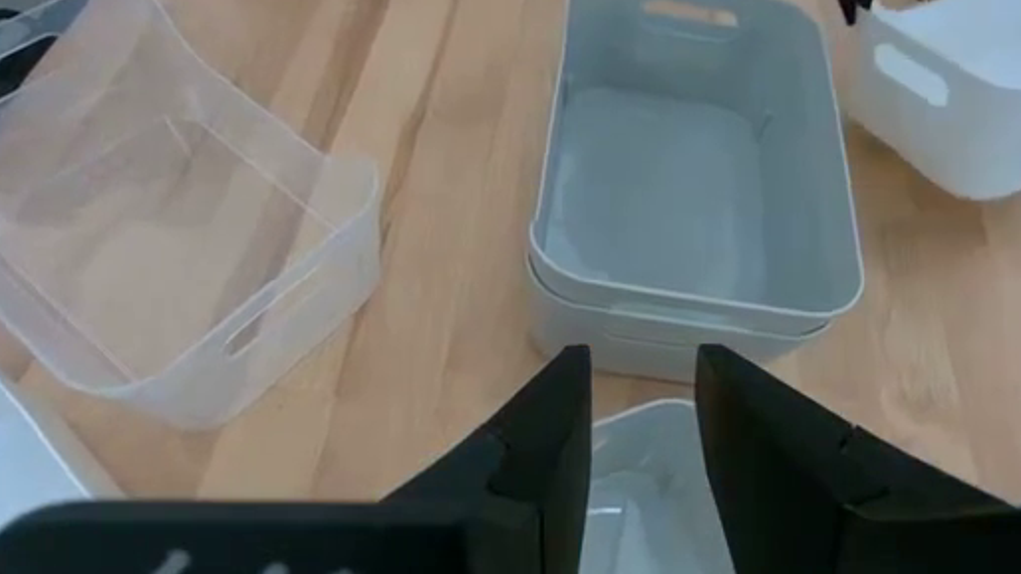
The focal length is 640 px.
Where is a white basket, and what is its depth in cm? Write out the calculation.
Position in the image: (161, 235)
Edge pixels: (27, 344), (225, 80)
Apparent size = sqrt((225 - 27)^2 + (344 - 80)^2) = 330 px
True size: about 17.9 cm
Depth = focal length * true size / apparent size = 640 * 17.9 / 330 = 34.7 cm
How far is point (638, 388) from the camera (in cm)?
32.6
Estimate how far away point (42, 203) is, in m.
0.330
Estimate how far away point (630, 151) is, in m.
0.400
